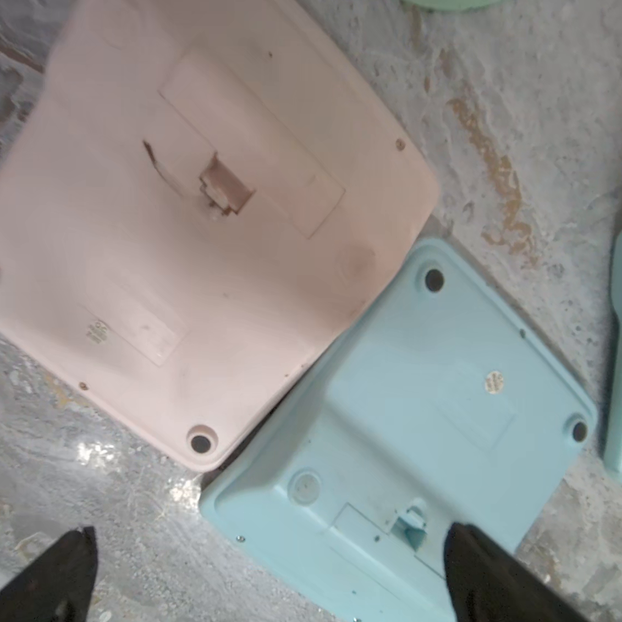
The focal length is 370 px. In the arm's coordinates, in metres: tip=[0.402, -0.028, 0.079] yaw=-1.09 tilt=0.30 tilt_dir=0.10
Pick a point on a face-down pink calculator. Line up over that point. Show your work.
Face-down pink calculator: pixel (192, 221)
Where the gripper would land: (257, 454)
Error right in the image ≈ -0.019 m
Error up in the image ≈ 0.076 m
Image right, in the arm's axes = (cos(yaw), sin(yaw)) = (cos(-1.09), sin(-1.09)) = (0.462, -0.887)
Image up, in the arm's axes = (-sin(yaw), cos(yaw)) = (0.887, 0.462)
Move = error right · image right + error up · image up = -0.019 · (0.462, -0.887) + 0.076 · (0.887, 0.462) = (0.059, 0.052) m
New position = tip + move = (0.402, -0.028) + (0.059, 0.052) = (0.461, 0.024) m
Length of the move = √(0.059² + 0.052²) = 0.079 m
Lined up before moving (within 0.02 m)? 0.079 ≥ 0.02, so no
